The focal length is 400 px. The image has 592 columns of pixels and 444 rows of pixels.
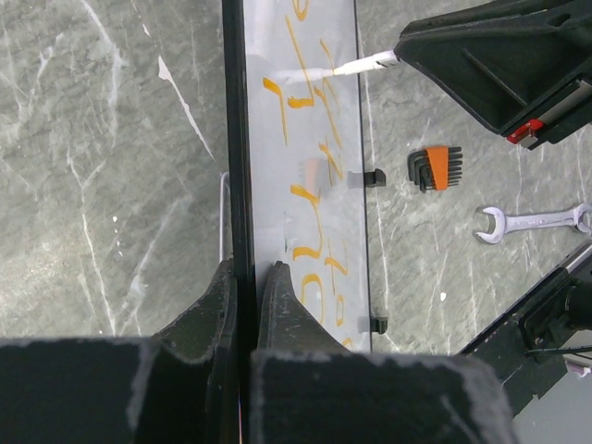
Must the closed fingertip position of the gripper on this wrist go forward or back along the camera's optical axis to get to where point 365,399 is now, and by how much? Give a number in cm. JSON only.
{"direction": "back", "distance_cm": 11.6}

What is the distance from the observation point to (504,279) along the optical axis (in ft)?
1.712

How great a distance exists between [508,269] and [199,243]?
400mm

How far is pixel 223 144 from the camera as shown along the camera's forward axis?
0.369 metres

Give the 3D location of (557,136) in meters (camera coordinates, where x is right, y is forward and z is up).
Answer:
(0.147, 0.231, 0.048)

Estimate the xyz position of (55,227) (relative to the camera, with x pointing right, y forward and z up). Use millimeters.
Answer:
(-194, 310, -4)

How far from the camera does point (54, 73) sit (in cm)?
31.1

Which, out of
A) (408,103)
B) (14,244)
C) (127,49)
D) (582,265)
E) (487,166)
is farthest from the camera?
(582,265)

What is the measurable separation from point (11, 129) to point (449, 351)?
49.9cm

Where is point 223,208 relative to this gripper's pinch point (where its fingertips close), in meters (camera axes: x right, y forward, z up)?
(-0.054, 0.218, 0.031)

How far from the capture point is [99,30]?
0.325 metres

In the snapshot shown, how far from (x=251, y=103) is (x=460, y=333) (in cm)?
45.3

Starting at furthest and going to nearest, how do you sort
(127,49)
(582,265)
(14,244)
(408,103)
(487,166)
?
1. (582,265)
2. (487,166)
3. (408,103)
4. (127,49)
5. (14,244)

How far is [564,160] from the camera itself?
57.5cm

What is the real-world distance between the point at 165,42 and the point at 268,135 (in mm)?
264

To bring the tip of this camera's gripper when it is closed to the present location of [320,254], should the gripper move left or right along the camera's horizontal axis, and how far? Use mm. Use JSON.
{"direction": "right", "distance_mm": 26}

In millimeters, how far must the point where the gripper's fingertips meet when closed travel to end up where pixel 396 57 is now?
177

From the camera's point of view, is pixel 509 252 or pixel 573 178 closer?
pixel 509 252

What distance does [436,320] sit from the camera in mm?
474

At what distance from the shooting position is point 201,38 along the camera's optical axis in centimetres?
36.2

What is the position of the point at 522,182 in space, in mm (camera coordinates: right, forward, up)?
(297, 538, 52)

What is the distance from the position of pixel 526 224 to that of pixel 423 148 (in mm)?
190

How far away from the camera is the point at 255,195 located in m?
0.130

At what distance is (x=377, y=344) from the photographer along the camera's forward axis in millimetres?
439

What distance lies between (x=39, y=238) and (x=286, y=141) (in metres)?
0.251

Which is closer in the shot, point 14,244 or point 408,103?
point 14,244

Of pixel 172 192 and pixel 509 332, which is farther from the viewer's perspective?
pixel 509 332
